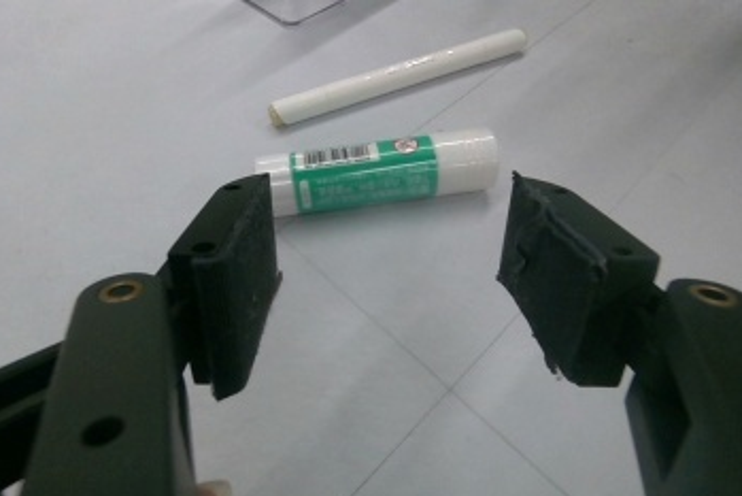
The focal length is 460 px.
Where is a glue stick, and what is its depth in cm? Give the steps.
Pixel: (383, 169)
Edges: (375, 141), (383, 202)
Span in the image = √((383 - 375)² + (202 - 141)²) = 62 px
Real span ≈ 2.4 cm
Distance from the camera = focal length · real span / span in the image = 460 · 2.4 / 62 = 17.8 cm
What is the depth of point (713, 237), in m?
0.184
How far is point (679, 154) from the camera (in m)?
0.210
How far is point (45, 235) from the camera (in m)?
0.193
